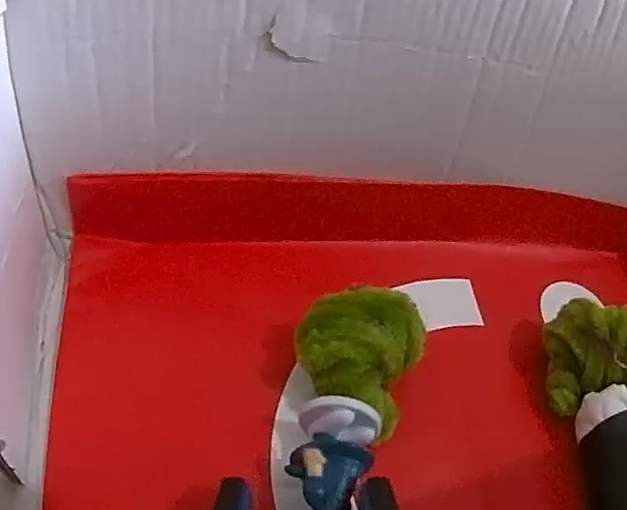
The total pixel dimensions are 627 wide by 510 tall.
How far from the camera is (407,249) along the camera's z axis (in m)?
0.19

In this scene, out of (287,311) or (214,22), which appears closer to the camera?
(214,22)

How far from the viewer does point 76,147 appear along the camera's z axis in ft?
0.48

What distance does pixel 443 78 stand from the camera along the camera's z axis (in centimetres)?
15.2

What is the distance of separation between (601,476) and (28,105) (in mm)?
193

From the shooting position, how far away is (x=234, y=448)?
0.427 feet

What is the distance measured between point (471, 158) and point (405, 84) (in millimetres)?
37

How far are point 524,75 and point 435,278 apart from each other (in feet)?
0.25

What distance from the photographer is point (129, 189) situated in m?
0.16

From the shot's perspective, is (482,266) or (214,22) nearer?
(214,22)

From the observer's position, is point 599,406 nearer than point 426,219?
Yes

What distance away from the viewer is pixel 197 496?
4.72 inches

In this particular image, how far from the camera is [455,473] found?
0.14 metres

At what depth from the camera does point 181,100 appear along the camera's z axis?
144mm

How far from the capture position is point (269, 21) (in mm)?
134

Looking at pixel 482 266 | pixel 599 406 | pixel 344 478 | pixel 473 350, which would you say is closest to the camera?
pixel 344 478

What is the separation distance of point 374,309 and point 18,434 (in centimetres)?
9.6

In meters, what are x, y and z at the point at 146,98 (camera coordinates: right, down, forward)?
(-0.045, -0.045, 0.141)

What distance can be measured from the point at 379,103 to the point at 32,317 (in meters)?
0.12

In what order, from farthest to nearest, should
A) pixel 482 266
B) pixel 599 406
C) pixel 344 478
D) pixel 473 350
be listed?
pixel 482 266 → pixel 473 350 → pixel 599 406 → pixel 344 478

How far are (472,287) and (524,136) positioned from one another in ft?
0.18

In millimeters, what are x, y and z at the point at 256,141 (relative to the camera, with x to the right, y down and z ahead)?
(-17, -34, 158)

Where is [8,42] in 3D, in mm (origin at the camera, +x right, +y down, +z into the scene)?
(-77, -59, 117)
